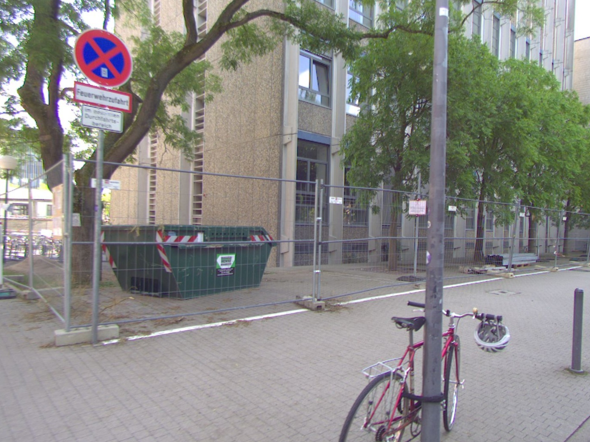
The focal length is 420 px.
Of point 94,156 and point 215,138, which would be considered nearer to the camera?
point 94,156

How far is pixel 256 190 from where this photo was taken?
17954mm

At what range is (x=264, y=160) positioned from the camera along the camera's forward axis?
1745 cm

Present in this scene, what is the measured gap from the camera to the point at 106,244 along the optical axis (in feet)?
24.9

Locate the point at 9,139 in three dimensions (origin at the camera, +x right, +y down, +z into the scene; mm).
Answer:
(-11660, -3219, 18121)

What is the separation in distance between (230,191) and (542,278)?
13047mm

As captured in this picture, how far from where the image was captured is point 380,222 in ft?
65.4

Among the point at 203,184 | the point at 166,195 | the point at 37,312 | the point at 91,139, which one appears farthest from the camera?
the point at 166,195

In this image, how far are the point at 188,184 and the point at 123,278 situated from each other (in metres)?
15.0

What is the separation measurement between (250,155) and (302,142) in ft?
7.57

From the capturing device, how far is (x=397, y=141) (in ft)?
36.1

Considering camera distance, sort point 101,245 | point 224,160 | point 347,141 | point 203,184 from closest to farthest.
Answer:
point 101,245, point 347,141, point 224,160, point 203,184

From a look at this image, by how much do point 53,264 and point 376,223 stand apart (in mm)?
13256

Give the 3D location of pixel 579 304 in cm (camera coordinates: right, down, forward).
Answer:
(544, 153, 780)

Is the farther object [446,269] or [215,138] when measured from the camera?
[215,138]

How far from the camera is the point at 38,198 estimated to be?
224 feet

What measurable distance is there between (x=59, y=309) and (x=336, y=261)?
42.7 feet

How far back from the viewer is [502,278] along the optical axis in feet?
35.3

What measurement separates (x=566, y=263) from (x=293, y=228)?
10.7 m

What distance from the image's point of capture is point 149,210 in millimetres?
26986

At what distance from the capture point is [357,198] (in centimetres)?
1180

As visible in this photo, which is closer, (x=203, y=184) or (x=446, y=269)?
(x=446, y=269)

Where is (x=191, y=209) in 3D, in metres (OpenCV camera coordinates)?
(-5.39, -0.59, 22.49)
